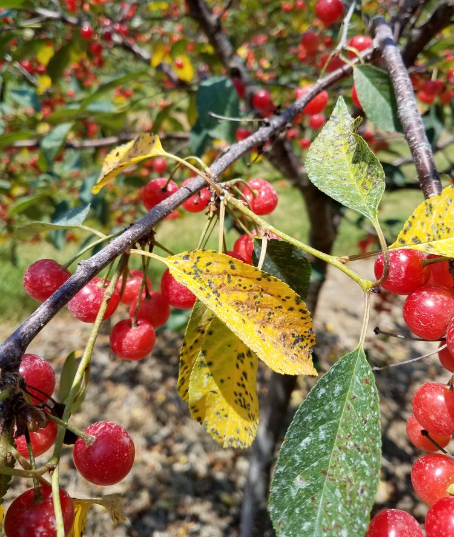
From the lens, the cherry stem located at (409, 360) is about 7.6 inches away.
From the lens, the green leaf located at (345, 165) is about 7.7 inches away.
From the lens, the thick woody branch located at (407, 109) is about 8.2 inches away.
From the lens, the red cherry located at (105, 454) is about 7.3 inches away.
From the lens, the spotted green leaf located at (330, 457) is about 6.6 inches away.
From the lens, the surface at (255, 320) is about 7.1 inches away.
